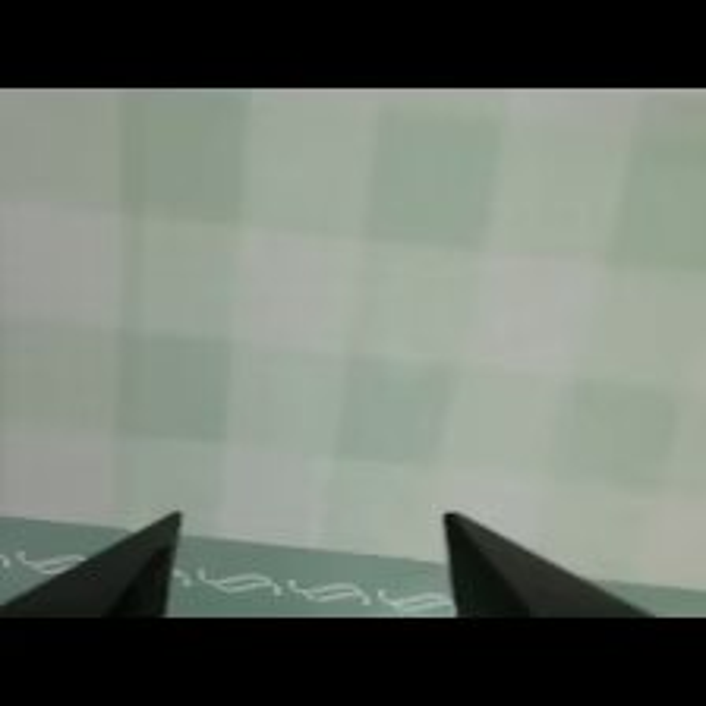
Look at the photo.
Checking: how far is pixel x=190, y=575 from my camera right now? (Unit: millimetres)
301

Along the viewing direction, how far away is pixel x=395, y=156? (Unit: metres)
0.243

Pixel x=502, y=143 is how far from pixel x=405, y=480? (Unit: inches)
5.1

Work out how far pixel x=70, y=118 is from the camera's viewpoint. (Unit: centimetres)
23.8

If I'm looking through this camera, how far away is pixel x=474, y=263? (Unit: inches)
10.1

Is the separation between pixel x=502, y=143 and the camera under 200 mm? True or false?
False

